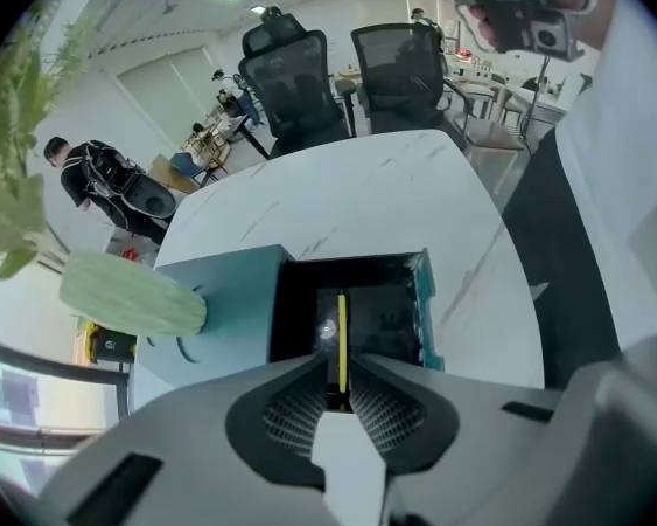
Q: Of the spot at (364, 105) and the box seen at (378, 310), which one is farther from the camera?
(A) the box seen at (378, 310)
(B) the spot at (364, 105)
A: (B) the spot at (364, 105)
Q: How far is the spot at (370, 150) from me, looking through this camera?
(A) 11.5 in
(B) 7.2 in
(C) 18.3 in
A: (A) 11.5 in
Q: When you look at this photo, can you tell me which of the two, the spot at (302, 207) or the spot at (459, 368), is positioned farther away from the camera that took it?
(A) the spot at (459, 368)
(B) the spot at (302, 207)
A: (B) the spot at (302, 207)
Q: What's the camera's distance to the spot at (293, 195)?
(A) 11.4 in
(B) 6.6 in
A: (A) 11.4 in
